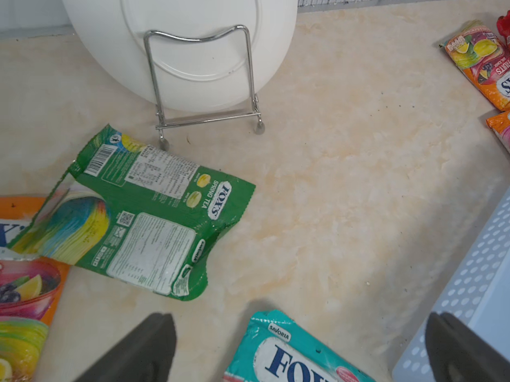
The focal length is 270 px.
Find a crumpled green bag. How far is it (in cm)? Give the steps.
Pixel: (153, 202)
Edge pixels: (55, 185), (211, 249)
Span in the image = sqrt((211 - 55)**2 + (249 - 185)**2) = 169 px
Actual span ~ 15.3 cm
Depth = focal length * actual span / span in the image = 270 * 15.3 / 169 = 24.4 cm
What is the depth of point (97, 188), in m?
0.262
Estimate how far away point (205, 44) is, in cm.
24.6
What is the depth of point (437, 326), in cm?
8.5
